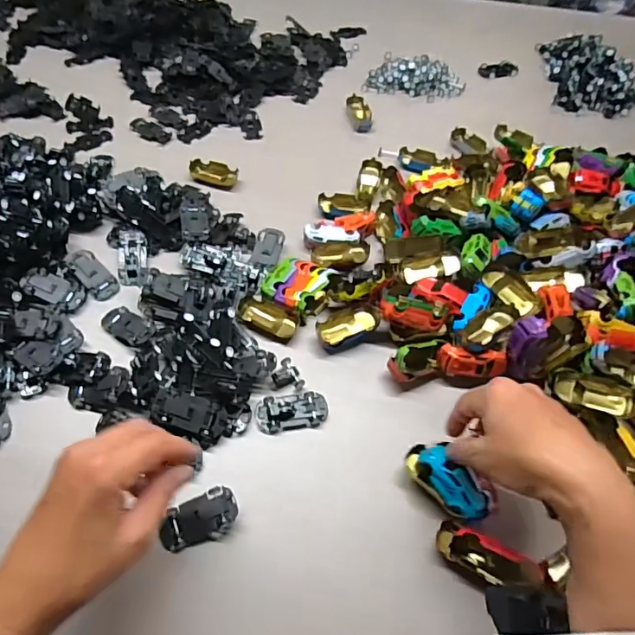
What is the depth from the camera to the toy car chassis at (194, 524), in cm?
39.0
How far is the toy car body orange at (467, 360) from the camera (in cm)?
46.2
